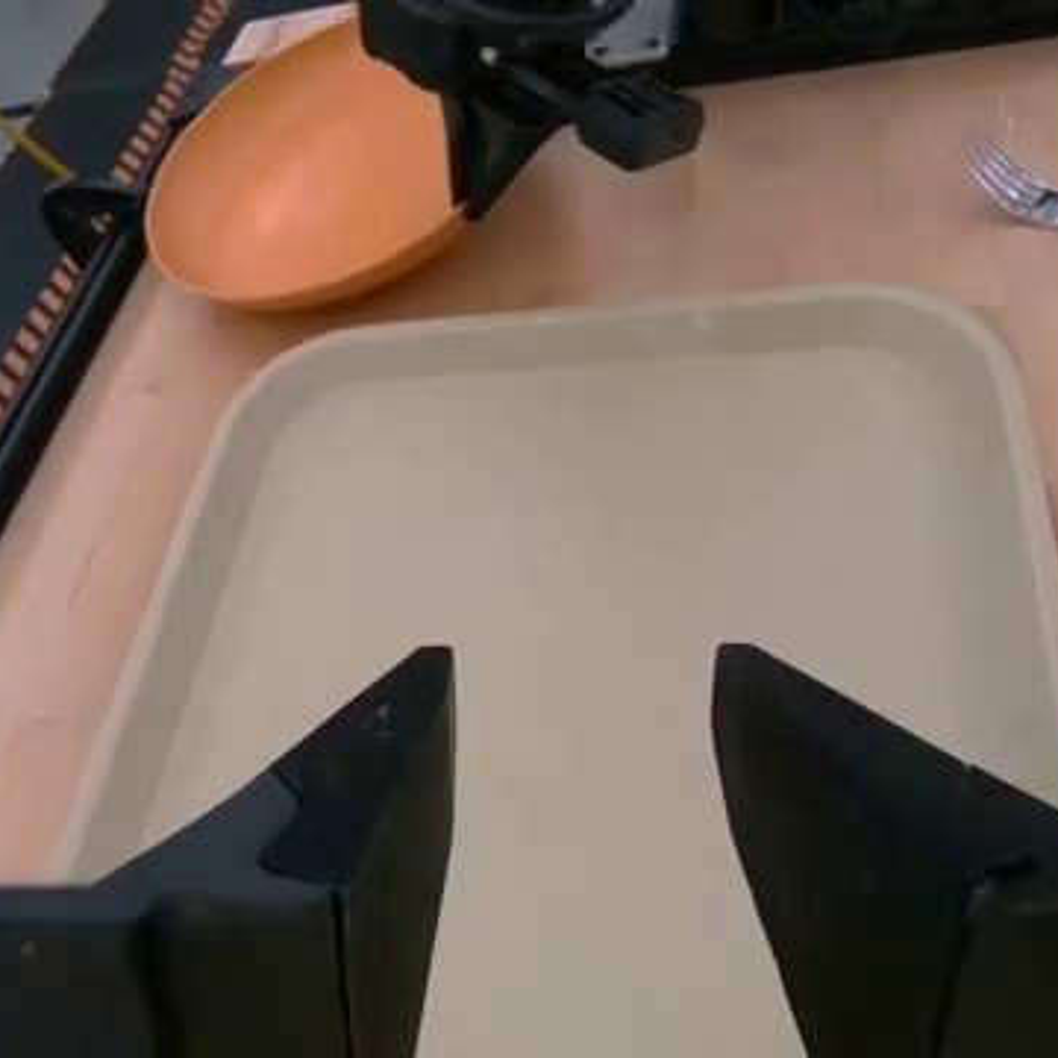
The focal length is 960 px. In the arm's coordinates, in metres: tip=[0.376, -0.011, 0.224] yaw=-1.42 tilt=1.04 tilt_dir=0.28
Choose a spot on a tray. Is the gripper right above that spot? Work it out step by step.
Tray: pixel (580, 495)
Where the gripper would land: below the picture
Gap right in the picture ≈ -0.025 m
Gap up in the picture ≈ 0.227 m
Picture right, in the arm's axes = (cos(yaw), sin(yaw)) = (cos(-1.42), sin(-1.42)) = (0.150, -0.989)
Picture up, in the arm's axes = (-sin(yaw), cos(yaw)) = (0.989, 0.150)
Move = gap right × picture right + gap up × picture up = -0.025 × (0.150, -0.989) + 0.227 × (0.989, 0.150) = (0.221, 0.059) m
New position = tip + move = (0.376, -0.011) + (0.221, 0.059) = (0.597, 0.048) m
Distance to move = √(0.221² + 0.059²) = 0.229 m
Lined up (within 0.02 m)? 0.229 ≥ 0.02, so no
